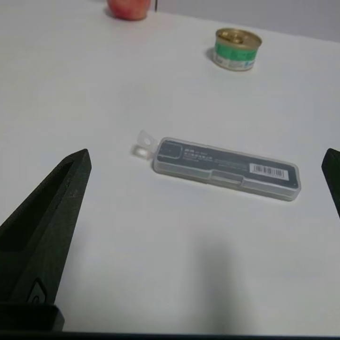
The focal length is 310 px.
Width of the small tin can seen at (x=237, y=49) please. (Unit: millimetres) No need to be exact. Number only.
59

How far away from the viewer does the small tin can seen at (x=237, y=49) sit, in millimetres? No need to be exact. Number only.
419

